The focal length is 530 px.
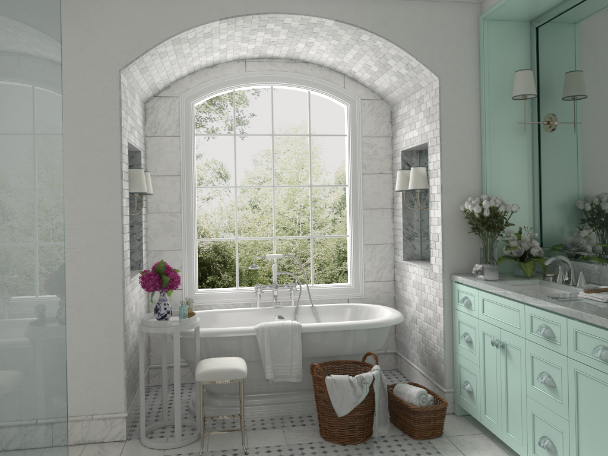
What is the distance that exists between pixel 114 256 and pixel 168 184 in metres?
1.38

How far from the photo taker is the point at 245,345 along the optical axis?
13.8 feet

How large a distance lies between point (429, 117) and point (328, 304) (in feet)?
6.57

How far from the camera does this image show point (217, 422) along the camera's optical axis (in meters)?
4.21

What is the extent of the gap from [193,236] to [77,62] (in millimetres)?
1964

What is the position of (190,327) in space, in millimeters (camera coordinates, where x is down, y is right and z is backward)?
(890, -828, -3852)

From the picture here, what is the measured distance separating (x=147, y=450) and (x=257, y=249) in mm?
6675

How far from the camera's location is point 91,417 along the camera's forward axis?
3.85m

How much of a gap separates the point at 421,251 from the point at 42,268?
3.70 meters

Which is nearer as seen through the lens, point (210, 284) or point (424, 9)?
point (424, 9)

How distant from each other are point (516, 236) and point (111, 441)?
353 cm

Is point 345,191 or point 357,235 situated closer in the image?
point 357,235

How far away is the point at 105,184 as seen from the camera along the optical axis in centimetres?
389

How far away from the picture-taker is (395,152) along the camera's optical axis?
540cm

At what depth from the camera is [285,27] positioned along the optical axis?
14.4 ft

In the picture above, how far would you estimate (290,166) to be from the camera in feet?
34.3

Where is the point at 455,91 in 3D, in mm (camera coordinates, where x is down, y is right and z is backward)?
(-936, 1239, -4315)

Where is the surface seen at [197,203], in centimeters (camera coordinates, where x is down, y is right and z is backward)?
(-4, -206, -1018)

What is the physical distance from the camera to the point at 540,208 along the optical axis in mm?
4277

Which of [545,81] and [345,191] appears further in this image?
[345,191]

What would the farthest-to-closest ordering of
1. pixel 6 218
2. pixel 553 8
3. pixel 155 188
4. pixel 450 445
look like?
pixel 155 188, pixel 553 8, pixel 450 445, pixel 6 218

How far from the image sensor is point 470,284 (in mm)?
3953

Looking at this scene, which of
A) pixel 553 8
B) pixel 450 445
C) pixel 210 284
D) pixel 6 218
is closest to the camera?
pixel 6 218
